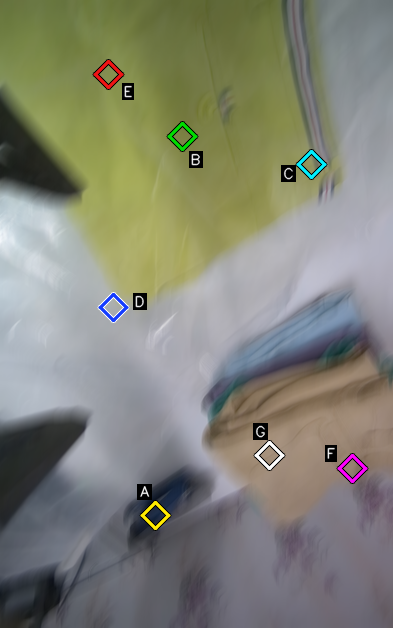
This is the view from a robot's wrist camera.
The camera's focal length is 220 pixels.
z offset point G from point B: 8.2 cm
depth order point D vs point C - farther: Point D
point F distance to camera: 36.8 cm
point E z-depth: 20.0 cm
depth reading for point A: 45.0 cm
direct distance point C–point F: 46.1 cm
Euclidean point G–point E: 46.3 cm
